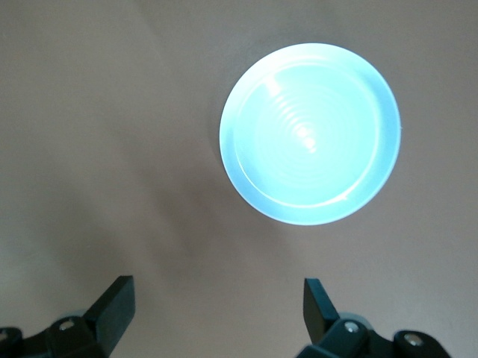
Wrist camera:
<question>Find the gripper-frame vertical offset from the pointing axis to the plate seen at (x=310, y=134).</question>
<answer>Up 9.1 centimetres</answer>
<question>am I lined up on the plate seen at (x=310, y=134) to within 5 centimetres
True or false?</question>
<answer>False</answer>
